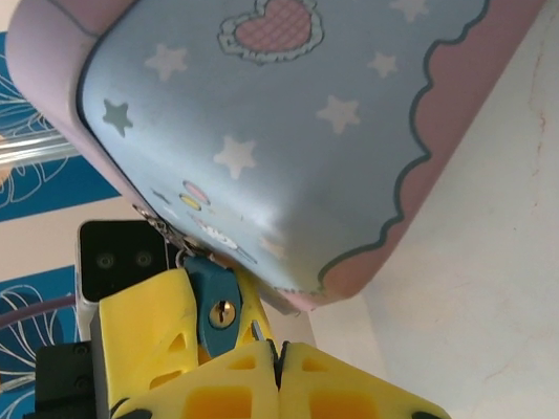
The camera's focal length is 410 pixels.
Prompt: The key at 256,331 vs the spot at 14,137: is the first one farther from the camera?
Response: No

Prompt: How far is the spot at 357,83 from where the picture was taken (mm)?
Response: 66 millimeters, roughly.

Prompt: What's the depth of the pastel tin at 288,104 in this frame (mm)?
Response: Depth: 65 millimeters.

